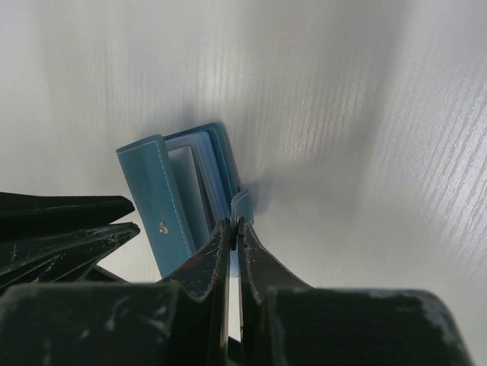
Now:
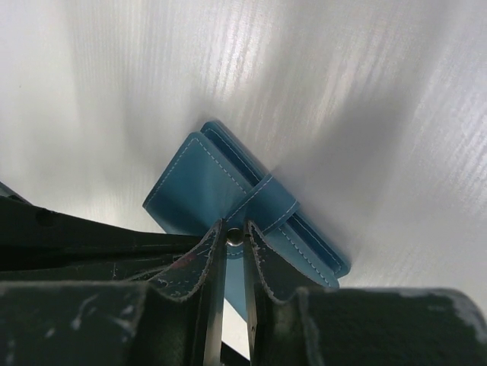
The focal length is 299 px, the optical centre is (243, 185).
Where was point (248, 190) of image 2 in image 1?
moved
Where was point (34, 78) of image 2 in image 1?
[5, 100]
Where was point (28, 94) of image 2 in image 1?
[1, 114]
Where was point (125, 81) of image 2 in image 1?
[71, 87]
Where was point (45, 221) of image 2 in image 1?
moved
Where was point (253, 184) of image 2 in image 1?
moved
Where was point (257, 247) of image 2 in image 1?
on the gripper
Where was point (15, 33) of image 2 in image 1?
out of view
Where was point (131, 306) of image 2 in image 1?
on the gripper
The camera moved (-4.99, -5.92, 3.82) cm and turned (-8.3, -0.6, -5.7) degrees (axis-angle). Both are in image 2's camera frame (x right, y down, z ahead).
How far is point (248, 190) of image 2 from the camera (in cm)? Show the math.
Match in image 1: it moved, so can't triangulate
Depth by eye ≈ 14.4 cm
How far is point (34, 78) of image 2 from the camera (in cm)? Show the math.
Match in image 1: (5, 100)
Lens distortion: small
Without the rotation = (5, 100) rotated by (8.3, 0.6, 5.7) degrees = (8, 27)
Shift in y = 27 - 78 = -51 px
Pixels from centre = 27 - 185 = -158 px
Depth = (focal length × move down - pixels from centre × move ahead) / shift = (299 × (-5.92) - (-158) × 3.82) / (-51) = (-1770.08 - (-603.56)) / (-51) = -1166.52 / (-51) = 22.9 cm
